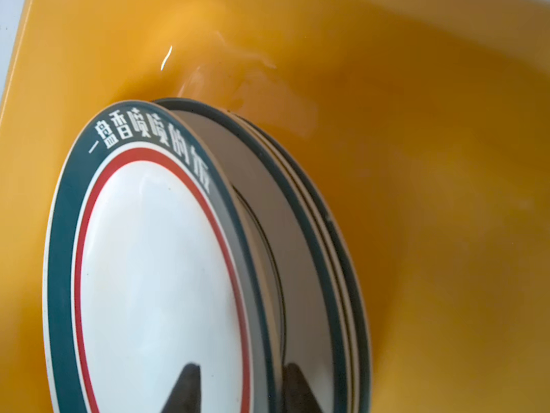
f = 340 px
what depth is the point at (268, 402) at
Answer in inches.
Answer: 3.3 inches.
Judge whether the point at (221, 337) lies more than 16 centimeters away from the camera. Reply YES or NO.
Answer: NO.
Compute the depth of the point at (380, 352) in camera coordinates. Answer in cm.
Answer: 13.1 centimeters.
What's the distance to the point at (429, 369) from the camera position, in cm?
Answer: 12.3 centimeters.
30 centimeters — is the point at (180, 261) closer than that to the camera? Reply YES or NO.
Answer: YES.
